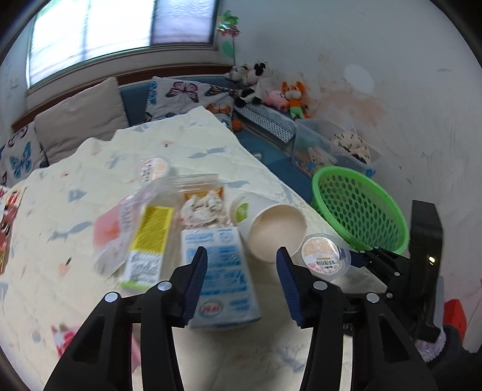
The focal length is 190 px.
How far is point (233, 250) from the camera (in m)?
0.187
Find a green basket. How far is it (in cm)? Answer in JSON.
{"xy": [358, 209], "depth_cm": 45.8}
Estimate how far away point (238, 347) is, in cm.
14.9
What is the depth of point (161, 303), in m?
0.065
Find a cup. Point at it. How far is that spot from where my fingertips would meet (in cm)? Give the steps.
Where the fingertips would meet: pixel (240, 252), depth ≈ 13.1 cm
Cup: pixel (278, 223), depth ≈ 19.1 cm
Ahead = object depth − fingertip depth = 19.1 − 13.1 = 6.0 cm
Right of the fingertips ≈ 4.0 cm
Down from the fingertips ≈ -1.5 cm
Distance = √(ahead² + right² + down²) = √(6.0² + 4.0² + (-1.5)²) = 7.4 cm
